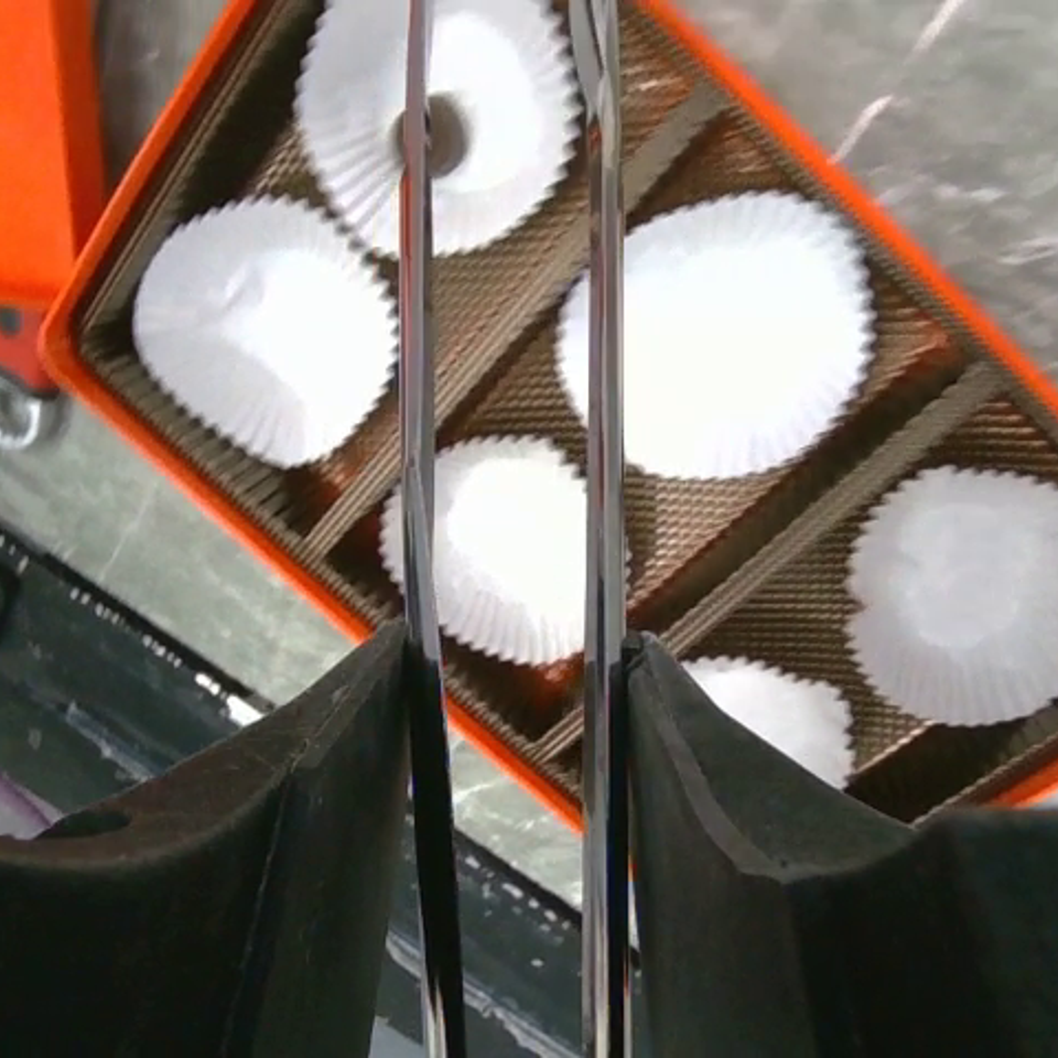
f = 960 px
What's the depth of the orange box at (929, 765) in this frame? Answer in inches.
12.7 inches
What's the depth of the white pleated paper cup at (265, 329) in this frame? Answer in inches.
13.2 inches
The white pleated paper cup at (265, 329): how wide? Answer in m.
0.081 meters
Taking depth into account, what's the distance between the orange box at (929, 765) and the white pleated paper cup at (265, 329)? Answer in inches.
10.8 inches
